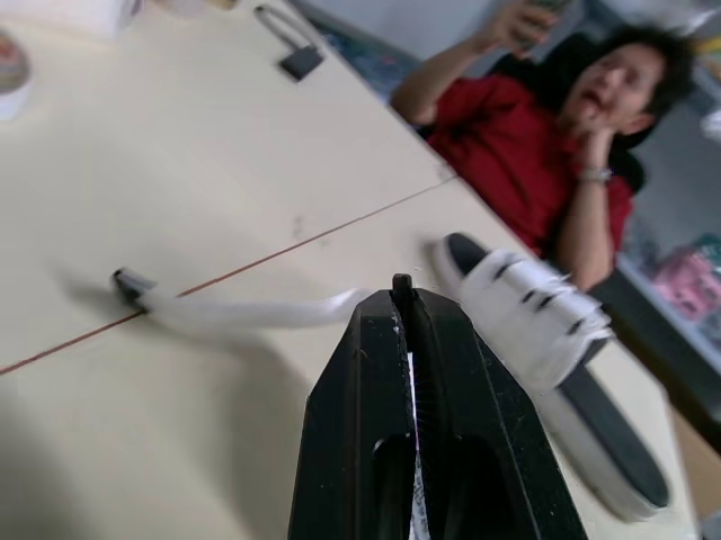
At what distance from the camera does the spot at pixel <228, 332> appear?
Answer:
0.198 meters
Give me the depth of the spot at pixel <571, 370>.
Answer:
0.328 meters
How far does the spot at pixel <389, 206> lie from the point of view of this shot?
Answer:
0.413 meters
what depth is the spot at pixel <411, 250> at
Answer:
0.378 meters
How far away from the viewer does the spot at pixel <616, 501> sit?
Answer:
0.312 meters
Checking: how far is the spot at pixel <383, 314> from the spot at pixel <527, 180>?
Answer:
0.888 meters
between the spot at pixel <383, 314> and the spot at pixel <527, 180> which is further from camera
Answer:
The spot at pixel <527, 180>
